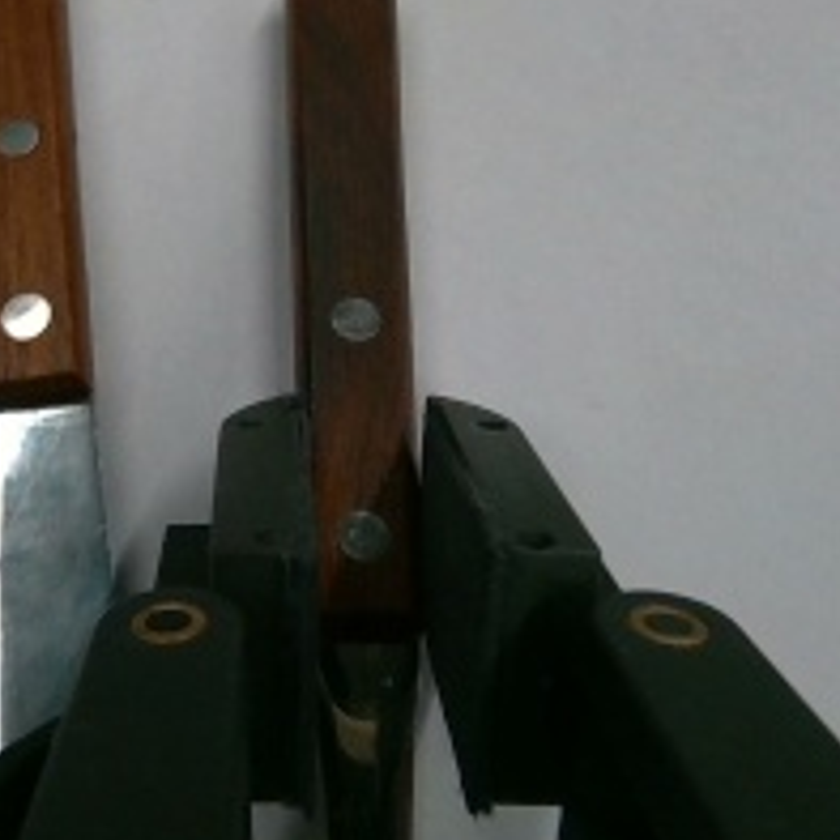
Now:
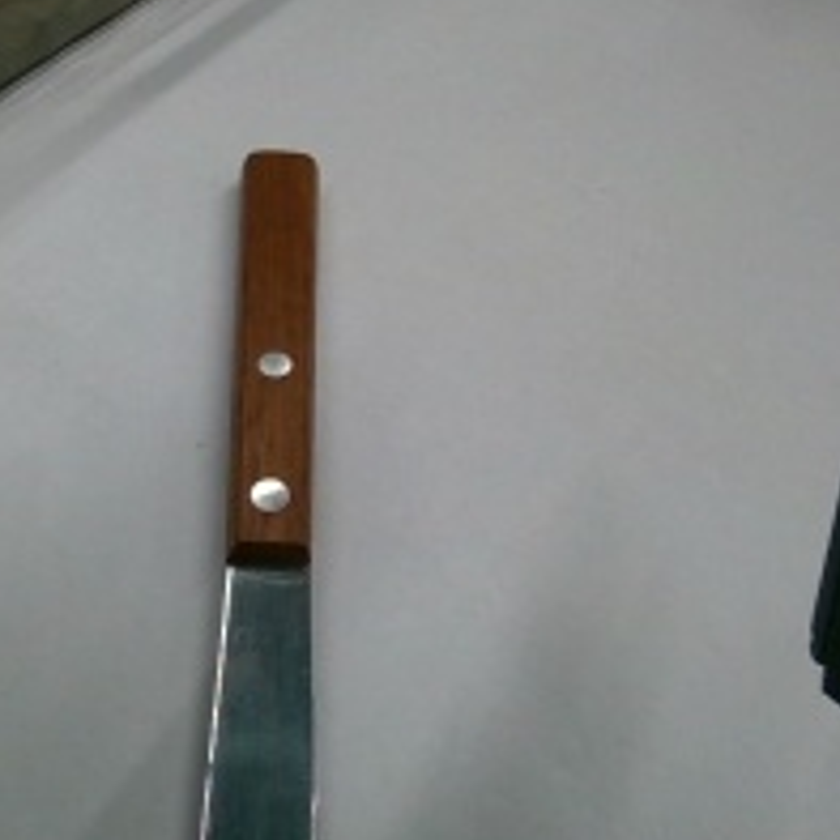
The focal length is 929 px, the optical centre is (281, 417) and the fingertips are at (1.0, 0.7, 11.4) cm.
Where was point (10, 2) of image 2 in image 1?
out of view
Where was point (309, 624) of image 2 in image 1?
[98, 469]
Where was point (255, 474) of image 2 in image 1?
[6, 292]
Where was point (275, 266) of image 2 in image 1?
[4, 2]
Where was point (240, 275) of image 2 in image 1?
out of view
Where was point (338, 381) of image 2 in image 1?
[112, 144]
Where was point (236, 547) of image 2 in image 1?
out of view
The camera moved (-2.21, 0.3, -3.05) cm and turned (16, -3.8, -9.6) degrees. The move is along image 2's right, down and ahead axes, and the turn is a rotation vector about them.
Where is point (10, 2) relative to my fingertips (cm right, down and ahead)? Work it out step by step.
In image 1: out of view, so can't triangulate
Depth by eye: about 21.1 cm
Right of the camera = (x - centre x) * depth / focal length = (10 - 281) * 21.1 / 929 = -6.2 cm
Down from the camera = (y - centre y) * depth / focal length = (2 - 417) * 21.1 / 929 = -9.4 cm
Offset = (right, down, depth) - fingertips = (-6.2, -9.4, 21.1) - (1.0, 0.7, 11.4) = (-7.2, -10.1, 9.7) cm
Is that point where the fingertips would close? no
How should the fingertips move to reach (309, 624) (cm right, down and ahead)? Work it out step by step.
In image 1: (98, 469)
Lens distortion: small
With the camera's turn undone = (98, 469) rotated by (-16, 3.8, 9.6) degrees = (125, 709)
Shift in x = 125 - 309 = -184 px
Pixels from centre = 125 - 281 = -156 px
Depth = (focal length * move right - pixels from centre * move ahead) / shift = (929 * (-2.21) - (-156) * (-3.05)) / (-184) = (-2053.09 - 475.8) / (-184) = -2528.89 / (-184) = 13.7 cm
Right of the camera = (x - centre x) * depth / focal length = (309 - 281) * 13.7 / 929 = 0.4 cm
Down from the camera = (y - centre y) * depth / focal length = (624 - 417) * 13.7 / 929 = 3.1 cm
Offset = (right, down, depth) - fingertips = (0.4, 3.1, 13.7) - (1.0, 0.7, 11.4) = (-0.6, 2.4, 2.3) cm
Is that point where the fingertips would close? no
